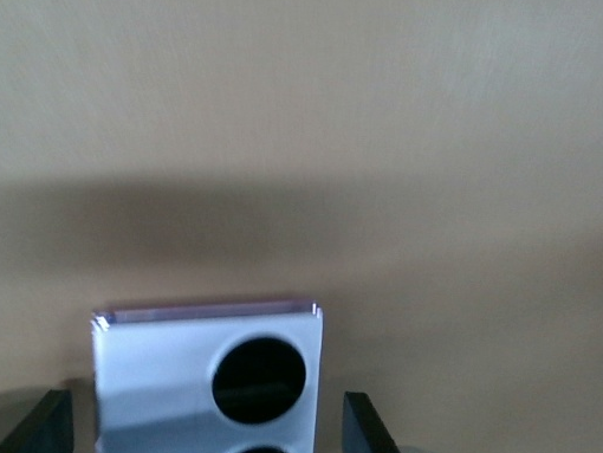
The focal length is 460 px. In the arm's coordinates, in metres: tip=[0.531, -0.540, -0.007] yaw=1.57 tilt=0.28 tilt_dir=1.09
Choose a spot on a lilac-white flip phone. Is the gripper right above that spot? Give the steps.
Lilac-white flip phone: pixel (157, 377)
Where the gripper would land: (209, 402)
Error right in the picture: about -0.018 m
Error up in the picture: about 0.019 m
Picture right, in the arm's axes = (cos(yaw), sin(yaw)) = (cos(1.57), sin(1.57)) = (0.001, 1.000)
Picture up, in the arm's axes = (-sin(yaw), cos(yaw)) = (-1.000, 0.001)
Move = error right * picture right + error up * picture up = -0.018 * (0.001, 1.000) + 0.019 * (-1.000, 0.001) = (-0.019, -0.018) m
New position = tip + move = (0.531, -0.540) + (-0.019, -0.018) = (0.512, -0.558) m
Length of the move = sqrt((-0.019)^2 + (-0.018)^2) = 0.026 m
Lined up (within 0.02 m)? 0.026 >= 0.02, so no
